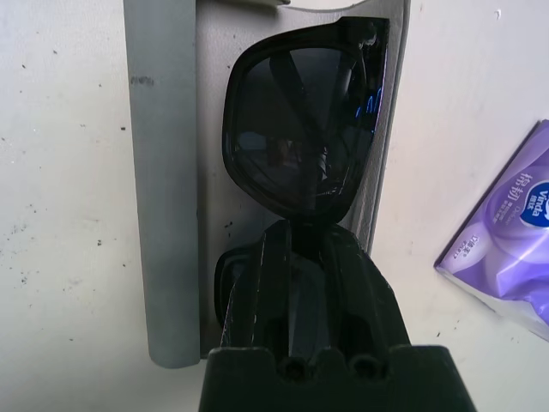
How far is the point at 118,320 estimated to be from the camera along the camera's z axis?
0.16 meters

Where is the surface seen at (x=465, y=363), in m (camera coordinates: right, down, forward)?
(0.167, 0.140, 0.295)

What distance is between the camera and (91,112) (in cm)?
13.2

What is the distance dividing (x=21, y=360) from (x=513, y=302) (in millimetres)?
249

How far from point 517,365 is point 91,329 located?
0.38 m

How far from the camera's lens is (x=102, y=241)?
0.15m

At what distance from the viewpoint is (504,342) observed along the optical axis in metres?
0.31

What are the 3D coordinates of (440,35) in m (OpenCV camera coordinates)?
(0.088, -0.087, 0.180)

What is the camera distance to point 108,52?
0.13 m

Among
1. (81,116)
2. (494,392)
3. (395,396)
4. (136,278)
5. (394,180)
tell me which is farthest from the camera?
(494,392)

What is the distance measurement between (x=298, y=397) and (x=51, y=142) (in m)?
0.13

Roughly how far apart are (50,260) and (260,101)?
111 mm

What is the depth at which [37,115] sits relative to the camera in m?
0.13

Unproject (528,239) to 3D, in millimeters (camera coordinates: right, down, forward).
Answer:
(144, 22, 192)

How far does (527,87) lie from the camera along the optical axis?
0.708ft

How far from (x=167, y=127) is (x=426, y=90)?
0.14 m

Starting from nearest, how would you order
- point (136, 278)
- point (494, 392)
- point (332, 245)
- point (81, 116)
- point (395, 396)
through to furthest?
point (395, 396) < point (332, 245) < point (81, 116) < point (136, 278) < point (494, 392)

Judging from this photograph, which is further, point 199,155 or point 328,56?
point 199,155

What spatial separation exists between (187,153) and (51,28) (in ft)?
0.21

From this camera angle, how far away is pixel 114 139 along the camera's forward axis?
138 millimetres

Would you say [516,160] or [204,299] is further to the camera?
[516,160]

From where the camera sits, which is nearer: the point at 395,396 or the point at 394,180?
the point at 395,396

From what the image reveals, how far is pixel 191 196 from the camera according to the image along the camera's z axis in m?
0.13
